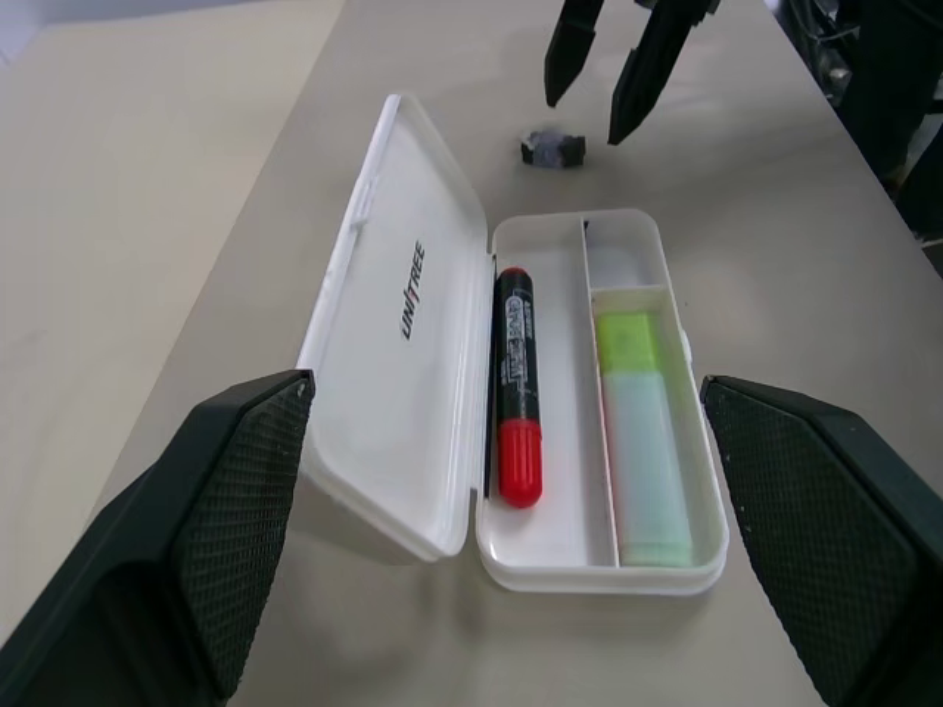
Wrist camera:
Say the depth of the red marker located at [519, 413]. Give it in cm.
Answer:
22.6 centimeters
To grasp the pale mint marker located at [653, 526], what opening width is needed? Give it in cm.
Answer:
2.7 centimeters
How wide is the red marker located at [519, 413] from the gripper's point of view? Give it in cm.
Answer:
1.6 centimeters
